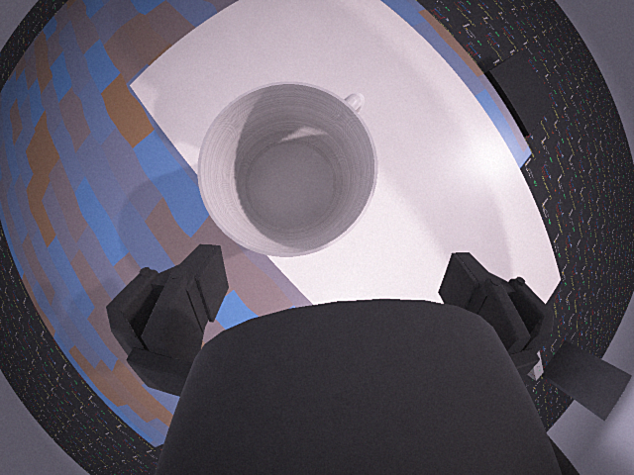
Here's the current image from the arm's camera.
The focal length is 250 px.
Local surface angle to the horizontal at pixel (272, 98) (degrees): 88°
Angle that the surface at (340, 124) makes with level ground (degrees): 87°
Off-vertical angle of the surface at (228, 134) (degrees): 3°
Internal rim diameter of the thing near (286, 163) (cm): 9.3 centimeters
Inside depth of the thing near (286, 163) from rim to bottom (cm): 10.1 centimeters
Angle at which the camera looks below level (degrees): 83°
